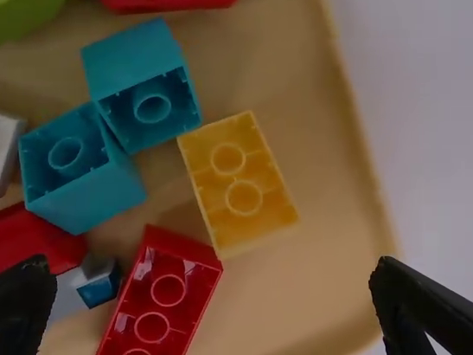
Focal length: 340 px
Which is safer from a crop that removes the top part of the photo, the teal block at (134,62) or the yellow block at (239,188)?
The yellow block.

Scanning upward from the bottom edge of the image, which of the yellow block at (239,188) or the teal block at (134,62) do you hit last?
The teal block.

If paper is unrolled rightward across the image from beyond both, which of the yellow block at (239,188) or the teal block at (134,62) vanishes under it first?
The teal block.

